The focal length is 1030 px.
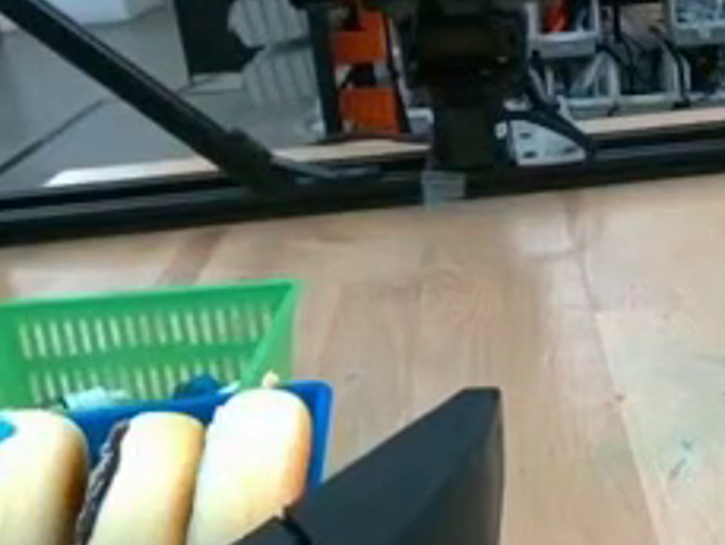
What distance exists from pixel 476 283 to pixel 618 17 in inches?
73.87

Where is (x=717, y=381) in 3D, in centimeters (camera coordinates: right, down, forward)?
(16.1, 5.0, 44.7)

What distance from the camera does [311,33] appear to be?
9.145 feet

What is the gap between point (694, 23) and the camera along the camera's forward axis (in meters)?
2.186

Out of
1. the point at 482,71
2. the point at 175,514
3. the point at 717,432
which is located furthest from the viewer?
the point at 482,71

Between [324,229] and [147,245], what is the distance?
0.396 ft

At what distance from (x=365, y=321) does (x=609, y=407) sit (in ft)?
0.554

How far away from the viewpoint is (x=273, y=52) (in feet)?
9.564

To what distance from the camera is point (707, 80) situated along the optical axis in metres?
2.262

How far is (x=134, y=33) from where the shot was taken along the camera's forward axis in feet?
18.152

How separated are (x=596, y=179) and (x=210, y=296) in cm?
33.3

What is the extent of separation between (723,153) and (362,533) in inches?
27.23

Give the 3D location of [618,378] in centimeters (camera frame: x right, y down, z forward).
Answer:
(12.0, 5.0, 46.6)

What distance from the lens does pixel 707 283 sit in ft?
1.778

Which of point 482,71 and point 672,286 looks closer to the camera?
point 672,286

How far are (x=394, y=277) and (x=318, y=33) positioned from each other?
2.255 meters

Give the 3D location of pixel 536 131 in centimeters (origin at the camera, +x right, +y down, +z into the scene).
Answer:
(13.0, -10.5, 75.3)

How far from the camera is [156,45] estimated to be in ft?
17.041

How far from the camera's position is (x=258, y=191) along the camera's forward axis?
29.69 inches

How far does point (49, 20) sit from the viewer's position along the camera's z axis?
28.43 inches

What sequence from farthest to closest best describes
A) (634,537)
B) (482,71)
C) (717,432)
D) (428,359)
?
1. (482,71)
2. (428,359)
3. (717,432)
4. (634,537)

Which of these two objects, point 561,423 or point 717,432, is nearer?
point 717,432

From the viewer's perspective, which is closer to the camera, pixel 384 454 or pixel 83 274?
pixel 384 454
